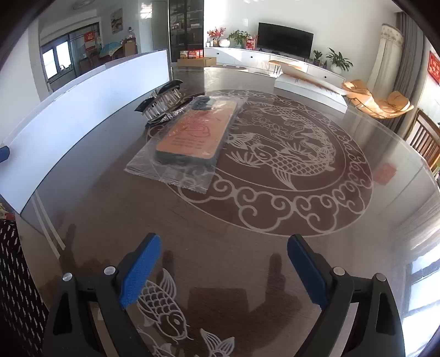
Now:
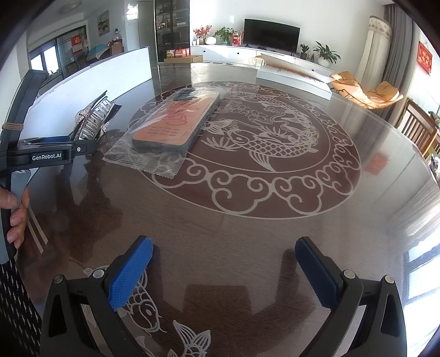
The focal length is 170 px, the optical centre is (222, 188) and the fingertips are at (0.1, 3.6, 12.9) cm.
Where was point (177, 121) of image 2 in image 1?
[200, 133]
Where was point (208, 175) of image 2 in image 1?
[235, 191]
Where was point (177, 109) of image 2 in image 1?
[199, 120]
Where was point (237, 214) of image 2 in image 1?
[262, 231]
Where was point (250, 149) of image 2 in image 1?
[273, 166]
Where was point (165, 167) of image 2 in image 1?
[191, 180]
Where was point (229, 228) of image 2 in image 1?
[254, 244]
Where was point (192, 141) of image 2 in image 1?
[218, 155]
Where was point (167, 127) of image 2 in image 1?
[191, 138]
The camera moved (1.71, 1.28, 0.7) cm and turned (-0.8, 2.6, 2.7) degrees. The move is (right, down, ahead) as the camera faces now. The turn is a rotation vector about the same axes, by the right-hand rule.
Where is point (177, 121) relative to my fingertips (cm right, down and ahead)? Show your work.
In image 1: (200, 133)
Lens distortion: too large to triangulate
Estimated depth: about 19.4 cm
Right of the camera: about -5.6 cm
Down from the camera: about -8.4 cm
From the fingertips = (right, down, depth) - fingertips = (-5.6, -8.4, 19.4) - (0.1, 3.6, 12.9) = (-5.7, -12.0, 6.5) cm
Between the fingers? no
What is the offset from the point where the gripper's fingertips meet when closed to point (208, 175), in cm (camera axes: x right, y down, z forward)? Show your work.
In image 1: (235, 191)
Lens distortion: small
Without the rotation = (235, 191) rotated by (0.8, -2.6, -2.7) degrees = (227, 188)
Shift in x = 227 - 208 = 19 px
Pixels from centre = 227 - 222 = 5 px
Depth = (focal length * move right - pixels from centre * move ahead) / shift = (170 * 1.71 - 5 * 0.7) / 19 = (290.7 - 3.5) / 19 = 287.2 / 19 = 15.1 cm
Right of the camera = (x - centre x) * depth / focal length = (208 - 222) * 15.1 / 170 = -1.2 cm
Down from the camera = (y - centre y) * depth / focal length = (175 - 188) * 15.1 / 170 = -1.2 cm
From the fingertips = (right, down, depth) - fingertips = (-1.2, -1.2, 15.1) - (0.1, 3.6, 12.9) = (-1.3, -4.8, 2.2) cm
Between the fingers? no
